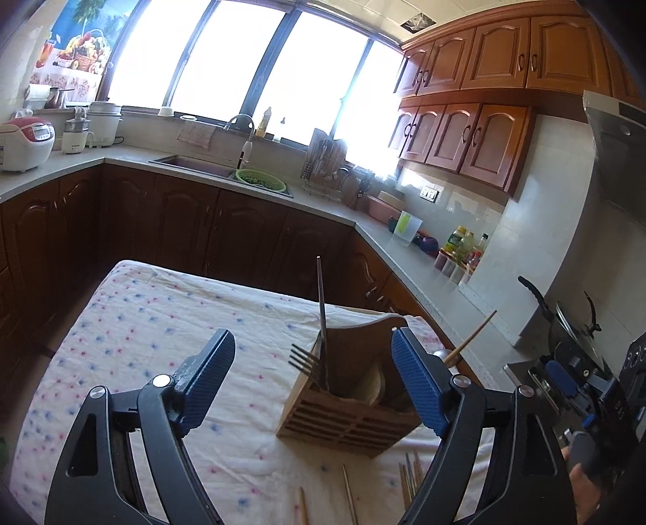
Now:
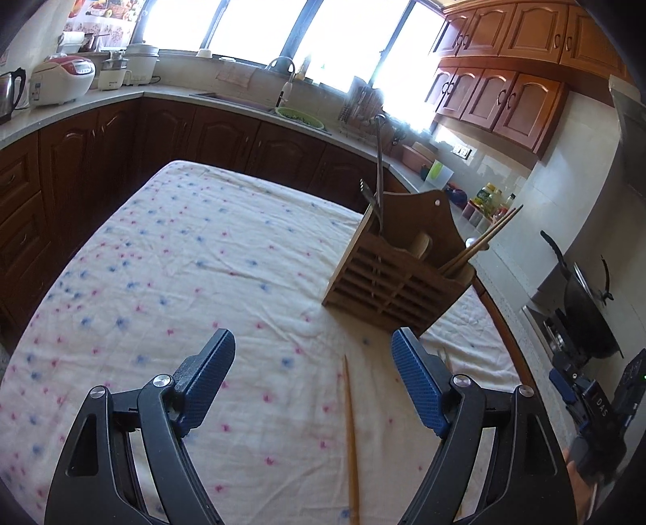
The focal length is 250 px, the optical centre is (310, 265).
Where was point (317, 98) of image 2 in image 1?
[278, 155]
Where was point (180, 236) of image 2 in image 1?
[128, 371]
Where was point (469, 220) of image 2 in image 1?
[442, 270]
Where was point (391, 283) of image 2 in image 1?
[342, 423]
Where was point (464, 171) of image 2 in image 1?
[433, 214]
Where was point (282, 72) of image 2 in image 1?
[242, 130]
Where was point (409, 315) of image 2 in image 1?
[368, 441]
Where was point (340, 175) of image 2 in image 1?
[305, 240]
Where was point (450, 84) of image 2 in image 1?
[413, 125]
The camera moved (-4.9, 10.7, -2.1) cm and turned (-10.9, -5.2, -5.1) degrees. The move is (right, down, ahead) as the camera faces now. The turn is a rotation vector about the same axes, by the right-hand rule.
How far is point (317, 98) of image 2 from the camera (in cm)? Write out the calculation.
In image 1: (278, 155)
Lens distortion: too large to triangulate
Depth ≈ 142.2 cm
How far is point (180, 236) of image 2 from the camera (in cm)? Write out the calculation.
In image 1: (128, 371)
Lens distortion: too large to triangulate
Depth ≈ 29.9 cm
